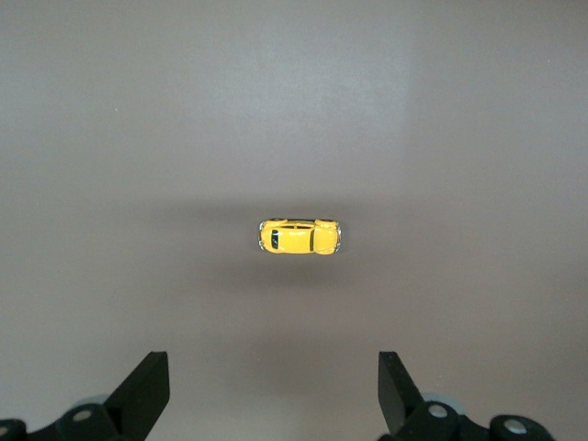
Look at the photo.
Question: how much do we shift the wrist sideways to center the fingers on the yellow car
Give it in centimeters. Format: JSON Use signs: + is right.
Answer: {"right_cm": 0.8}

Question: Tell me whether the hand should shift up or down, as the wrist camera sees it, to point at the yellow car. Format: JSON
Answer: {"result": "up"}

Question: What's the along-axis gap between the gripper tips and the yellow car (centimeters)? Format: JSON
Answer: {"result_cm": 31.2}

